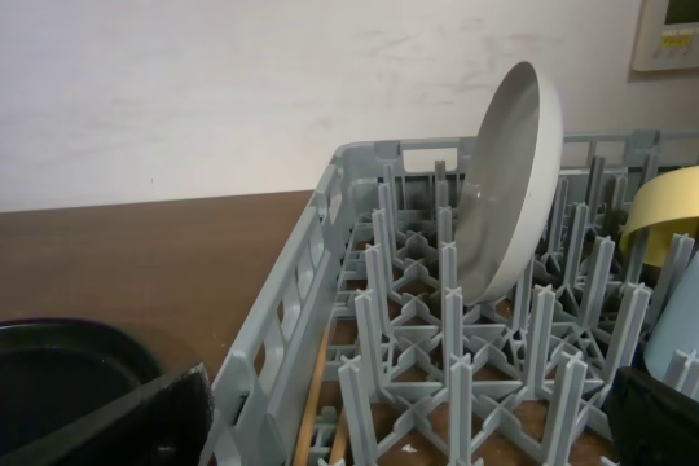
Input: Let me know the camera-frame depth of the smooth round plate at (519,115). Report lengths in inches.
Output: 13.2 inches
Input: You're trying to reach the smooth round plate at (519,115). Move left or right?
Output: right
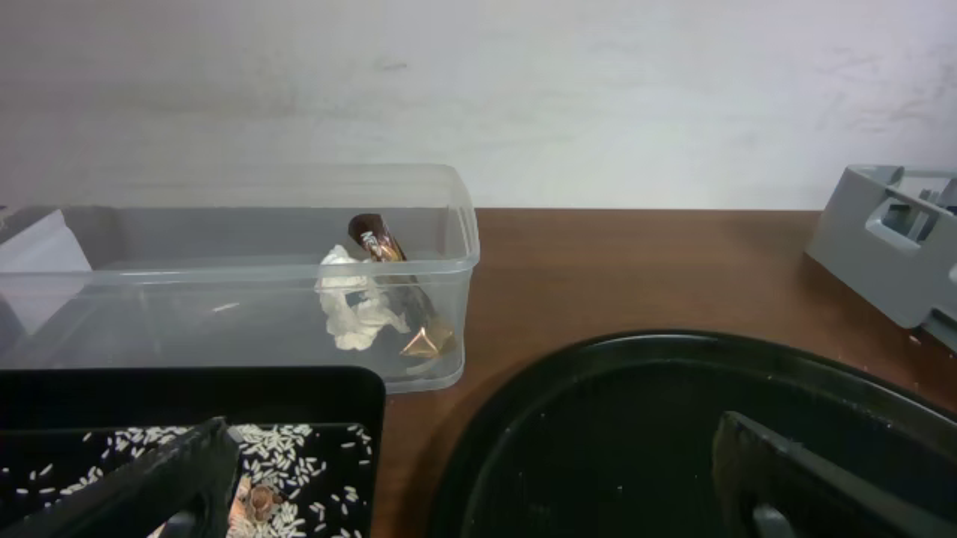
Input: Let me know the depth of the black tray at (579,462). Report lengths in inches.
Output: 11.3 inches
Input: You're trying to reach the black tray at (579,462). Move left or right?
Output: right
